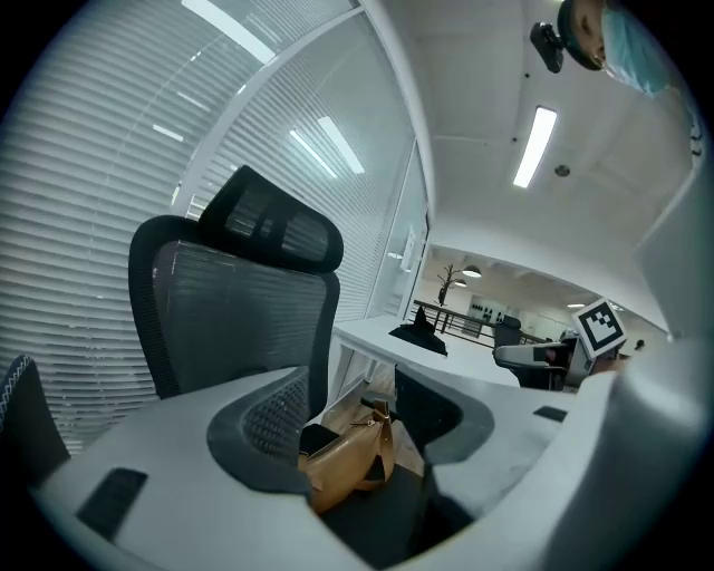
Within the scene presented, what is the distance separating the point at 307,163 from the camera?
0.46 meters

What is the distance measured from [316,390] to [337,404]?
1.11 metres

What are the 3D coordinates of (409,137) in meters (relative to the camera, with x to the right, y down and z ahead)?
(0.443, -1.215, 1.098)

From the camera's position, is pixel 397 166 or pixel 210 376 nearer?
pixel 210 376

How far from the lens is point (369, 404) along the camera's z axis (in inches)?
18.47

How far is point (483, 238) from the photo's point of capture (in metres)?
2.71

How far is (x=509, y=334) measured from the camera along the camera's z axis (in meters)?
1.96

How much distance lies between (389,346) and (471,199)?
3608mm

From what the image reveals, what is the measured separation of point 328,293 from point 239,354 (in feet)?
1.06

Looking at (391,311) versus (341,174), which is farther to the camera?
(391,311)

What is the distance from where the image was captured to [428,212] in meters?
2.39

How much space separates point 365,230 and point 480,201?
3359 mm

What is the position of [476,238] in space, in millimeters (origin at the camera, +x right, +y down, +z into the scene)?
(2296, -892, 2760)

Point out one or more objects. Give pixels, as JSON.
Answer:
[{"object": "bag", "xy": [348, 458]}]

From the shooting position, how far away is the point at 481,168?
2.16m

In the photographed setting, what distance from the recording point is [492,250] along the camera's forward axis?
8.672 feet

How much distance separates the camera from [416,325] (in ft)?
3.66

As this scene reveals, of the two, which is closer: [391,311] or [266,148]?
[266,148]
